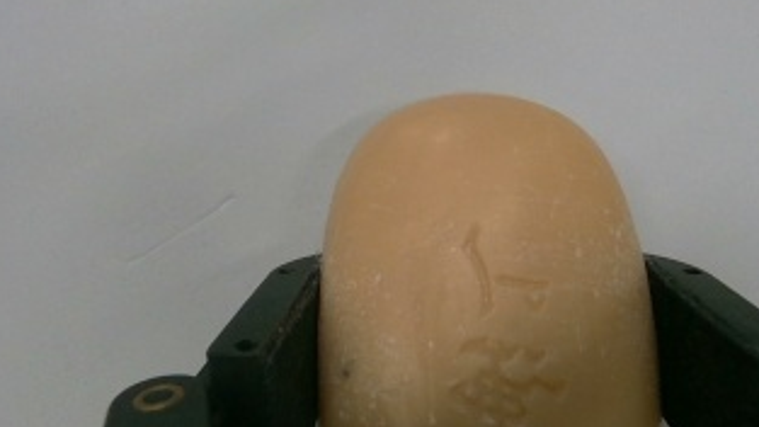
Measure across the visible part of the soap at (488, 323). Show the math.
Actual span ≈ 5.1 cm
Edge pixels: (321, 323), (651, 323)
Apparent span = 651 - 321 = 330 px
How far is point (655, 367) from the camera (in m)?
0.083
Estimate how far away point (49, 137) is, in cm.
11.7
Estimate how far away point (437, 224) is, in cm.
7.6
